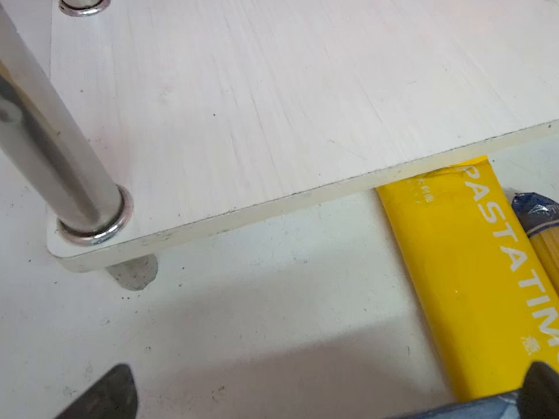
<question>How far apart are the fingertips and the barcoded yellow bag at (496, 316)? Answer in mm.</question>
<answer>146</answer>
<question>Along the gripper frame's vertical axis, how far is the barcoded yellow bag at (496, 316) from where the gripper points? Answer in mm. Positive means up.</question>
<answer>-71</answer>
